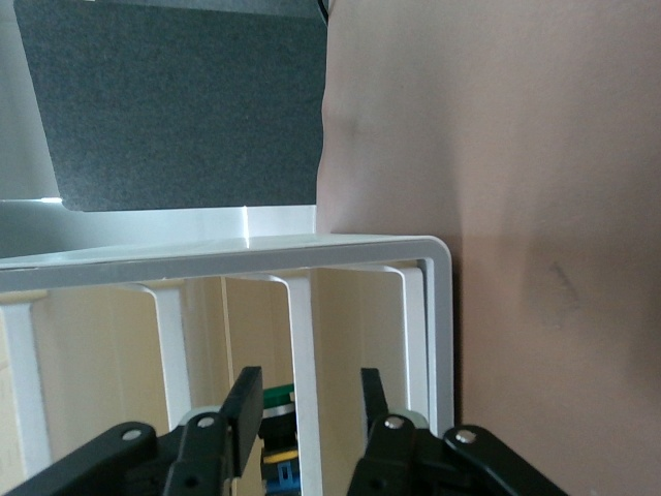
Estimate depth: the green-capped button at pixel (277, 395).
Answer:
10.7 inches
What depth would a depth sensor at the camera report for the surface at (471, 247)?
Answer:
8.6 inches
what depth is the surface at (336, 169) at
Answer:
20.0 inches
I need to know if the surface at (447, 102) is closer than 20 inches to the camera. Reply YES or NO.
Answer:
YES
